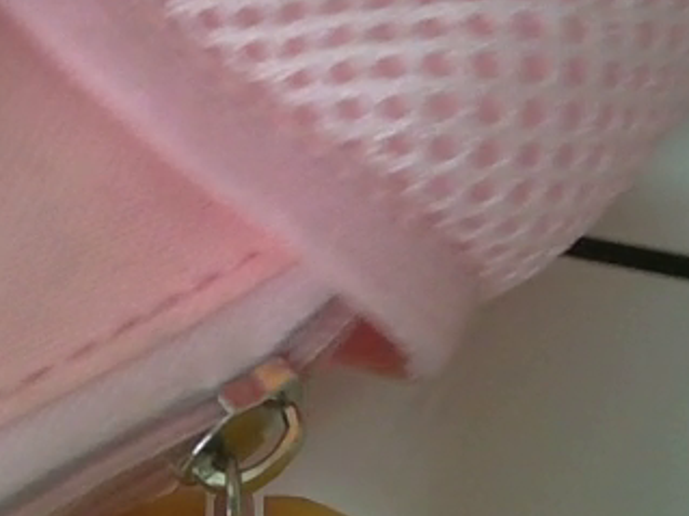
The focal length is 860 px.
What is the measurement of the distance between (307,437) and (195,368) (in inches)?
3.25

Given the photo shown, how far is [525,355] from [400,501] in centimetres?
3.0

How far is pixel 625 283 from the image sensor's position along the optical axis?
0.136 meters

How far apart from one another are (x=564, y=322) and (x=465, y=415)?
0.068 ft

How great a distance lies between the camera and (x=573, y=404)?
0.132 m

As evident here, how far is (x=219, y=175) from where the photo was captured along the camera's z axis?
67 mm

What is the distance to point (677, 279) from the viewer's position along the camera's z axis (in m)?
0.133

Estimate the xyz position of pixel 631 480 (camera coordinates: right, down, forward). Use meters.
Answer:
(0.039, 0.031, 0.126)

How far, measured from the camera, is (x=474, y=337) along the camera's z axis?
141mm

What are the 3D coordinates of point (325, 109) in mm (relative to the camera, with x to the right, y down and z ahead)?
(-2, -12, 69)

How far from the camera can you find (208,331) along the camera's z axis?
0.066 metres

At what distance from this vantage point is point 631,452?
0.127 metres

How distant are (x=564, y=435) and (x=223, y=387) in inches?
3.08

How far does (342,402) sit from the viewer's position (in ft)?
0.475

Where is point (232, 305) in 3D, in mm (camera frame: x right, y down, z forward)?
(-9, 4, 67)

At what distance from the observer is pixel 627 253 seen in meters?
0.137
